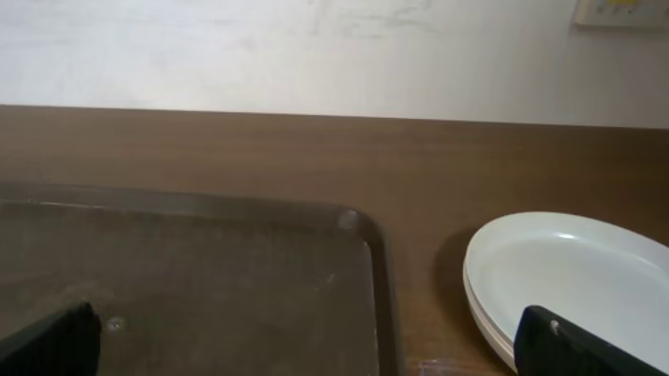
Q: Distance-wise, which is closer to the fingertips: the white plate located at (566, 263) or the large tray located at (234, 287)?
A: The large tray
